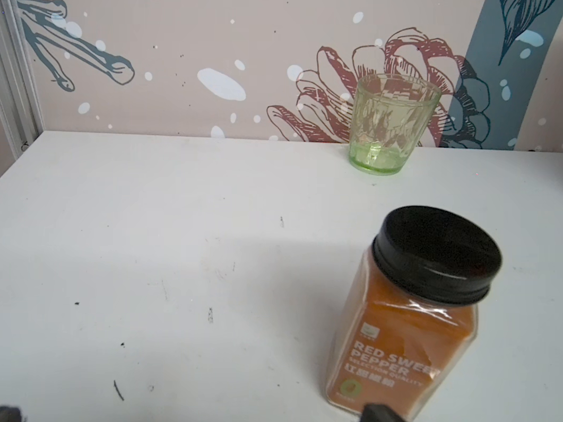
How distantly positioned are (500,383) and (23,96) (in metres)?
0.533

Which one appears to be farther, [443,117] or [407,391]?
[443,117]

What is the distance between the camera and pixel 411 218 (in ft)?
0.565

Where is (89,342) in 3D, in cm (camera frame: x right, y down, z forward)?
(-12.3, 8.0, 20.6)

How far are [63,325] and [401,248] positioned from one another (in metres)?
0.206

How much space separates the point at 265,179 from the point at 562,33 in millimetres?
366

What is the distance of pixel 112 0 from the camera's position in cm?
38.5

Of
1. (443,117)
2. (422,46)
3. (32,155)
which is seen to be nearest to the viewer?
(32,155)

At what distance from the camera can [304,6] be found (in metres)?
0.428

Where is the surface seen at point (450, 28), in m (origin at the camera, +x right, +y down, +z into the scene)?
(0.180, -0.192, 0.466)

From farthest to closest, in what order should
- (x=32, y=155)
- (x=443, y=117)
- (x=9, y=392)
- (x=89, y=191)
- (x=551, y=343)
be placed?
1. (x=443, y=117)
2. (x=32, y=155)
3. (x=89, y=191)
4. (x=551, y=343)
5. (x=9, y=392)

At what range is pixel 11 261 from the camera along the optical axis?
0.797 ft

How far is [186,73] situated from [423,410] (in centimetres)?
39.7

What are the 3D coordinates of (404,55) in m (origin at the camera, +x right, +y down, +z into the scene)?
(0.135, -0.171, 0.473)

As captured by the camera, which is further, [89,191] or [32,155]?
[32,155]

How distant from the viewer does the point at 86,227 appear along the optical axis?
0.286 metres

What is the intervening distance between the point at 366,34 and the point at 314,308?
1.076ft

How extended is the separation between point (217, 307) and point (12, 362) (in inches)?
5.34

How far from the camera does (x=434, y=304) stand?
157 millimetres

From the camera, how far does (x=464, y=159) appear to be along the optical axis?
1.513 feet

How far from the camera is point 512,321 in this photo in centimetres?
28.3

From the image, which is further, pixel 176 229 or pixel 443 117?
pixel 443 117

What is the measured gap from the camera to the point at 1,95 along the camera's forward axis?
0.374 metres
